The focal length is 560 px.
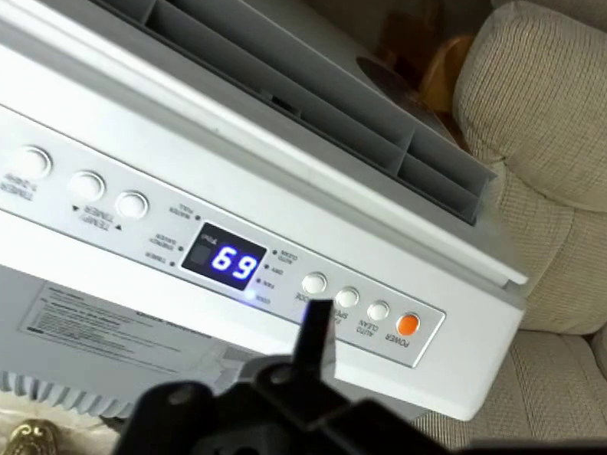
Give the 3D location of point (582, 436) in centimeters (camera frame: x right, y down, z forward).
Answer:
(41.7, 31.5, 78.7)

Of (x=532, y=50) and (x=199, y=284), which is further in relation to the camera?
(x=532, y=50)

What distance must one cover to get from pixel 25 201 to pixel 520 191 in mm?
646

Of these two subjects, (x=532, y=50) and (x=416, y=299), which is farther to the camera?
(x=532, y=50)

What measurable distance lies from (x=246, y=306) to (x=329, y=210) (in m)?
0.08

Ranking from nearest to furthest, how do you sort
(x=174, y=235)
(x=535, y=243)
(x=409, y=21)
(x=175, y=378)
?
1. (x=174, y=235)
2. (x=175, y=378)
3. (x=535, y=243)
4. (x=409, y=21)

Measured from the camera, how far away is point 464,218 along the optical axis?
400 millimetres

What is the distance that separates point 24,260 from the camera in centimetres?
30.8

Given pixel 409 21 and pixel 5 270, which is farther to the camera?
pixel 409 21

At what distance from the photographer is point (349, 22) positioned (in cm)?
108.5

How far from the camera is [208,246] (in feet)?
1.08

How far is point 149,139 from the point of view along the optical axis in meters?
0.30

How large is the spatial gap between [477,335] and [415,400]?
0.221 ft

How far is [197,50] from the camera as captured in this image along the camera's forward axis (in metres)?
0.35

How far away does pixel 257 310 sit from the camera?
35.1 centimetres

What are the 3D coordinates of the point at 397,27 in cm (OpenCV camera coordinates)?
(18.5, -39.1, 109.9)

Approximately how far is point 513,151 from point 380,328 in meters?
0.45

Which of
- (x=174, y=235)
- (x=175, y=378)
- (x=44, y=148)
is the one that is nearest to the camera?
(x=44, y=148)

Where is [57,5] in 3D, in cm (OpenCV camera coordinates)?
(-11.7, -10.6, 29.3)

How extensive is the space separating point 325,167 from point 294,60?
83 mm

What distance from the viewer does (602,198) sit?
765 mm

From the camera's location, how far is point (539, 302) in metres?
0.86

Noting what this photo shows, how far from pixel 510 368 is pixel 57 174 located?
739mm
